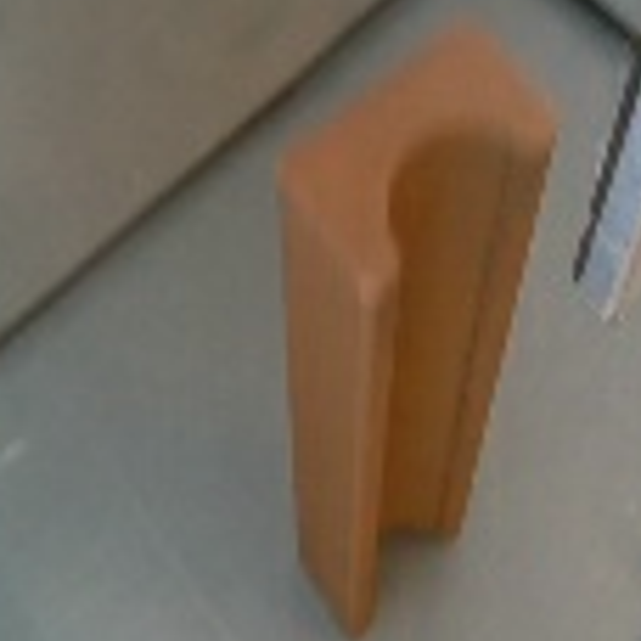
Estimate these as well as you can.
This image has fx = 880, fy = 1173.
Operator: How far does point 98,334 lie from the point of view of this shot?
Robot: I'd estimate 32.2cm.
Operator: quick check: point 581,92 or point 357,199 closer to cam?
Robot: Point 357,199 is closer.
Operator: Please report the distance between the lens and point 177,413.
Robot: About 30.9cm from the camera.
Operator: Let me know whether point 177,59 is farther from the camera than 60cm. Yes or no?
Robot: no
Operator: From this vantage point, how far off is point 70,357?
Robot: 31.8cm, roughly.
